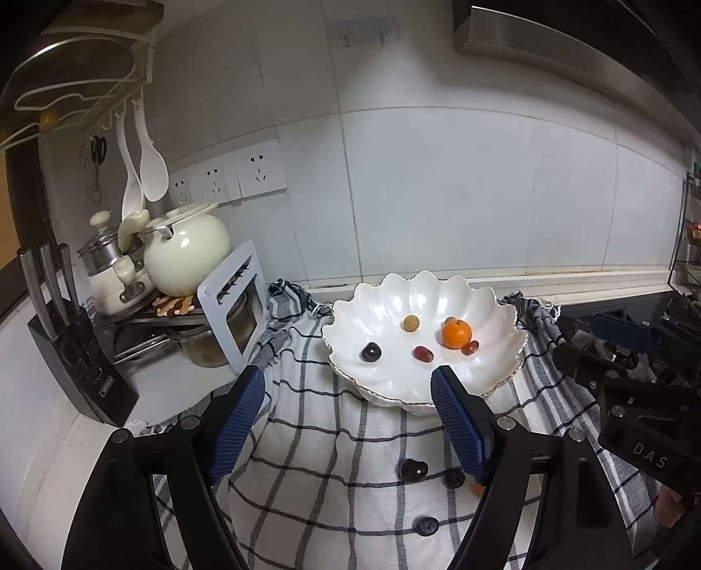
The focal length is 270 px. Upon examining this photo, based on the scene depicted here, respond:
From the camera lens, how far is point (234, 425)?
0.264 ft

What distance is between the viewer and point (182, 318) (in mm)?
340

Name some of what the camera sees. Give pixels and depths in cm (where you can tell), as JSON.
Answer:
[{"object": "tan fruit", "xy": [411, 323], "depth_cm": 42.7}, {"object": "white scalloped bowl", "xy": [491, 307], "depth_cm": 39.1}, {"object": "checked cloth", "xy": [333, 439], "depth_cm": 29.5}, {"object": "knife block", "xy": [75, 351]}, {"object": "dark grape", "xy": [370, 352], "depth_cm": 38.0}, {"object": "cream kettle", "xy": [186, 252], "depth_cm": 34.2}]

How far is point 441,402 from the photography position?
3.92 inches

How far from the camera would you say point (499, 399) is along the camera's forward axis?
297 millimetres

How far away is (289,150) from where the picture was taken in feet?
1.290

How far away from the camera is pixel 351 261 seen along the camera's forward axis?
49.6 centimetres

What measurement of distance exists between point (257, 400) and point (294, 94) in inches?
17.39

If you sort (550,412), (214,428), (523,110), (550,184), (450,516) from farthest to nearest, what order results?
(550,184), (523,110), (550,412), (450,516), (214,428)

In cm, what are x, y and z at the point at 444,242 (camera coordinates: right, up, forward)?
(17.5, 10.0, 45.7)

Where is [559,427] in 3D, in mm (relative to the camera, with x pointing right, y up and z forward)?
(255, -156, 220)

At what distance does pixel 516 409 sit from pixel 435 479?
0.136 meters

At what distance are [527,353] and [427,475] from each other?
0.235 meters

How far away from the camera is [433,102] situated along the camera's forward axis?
0.328 metres

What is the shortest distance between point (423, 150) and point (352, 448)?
439 millimetres

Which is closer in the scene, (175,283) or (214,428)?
(214,428)

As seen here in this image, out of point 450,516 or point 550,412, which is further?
point 550,412

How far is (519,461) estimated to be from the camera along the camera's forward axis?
53 millimetres
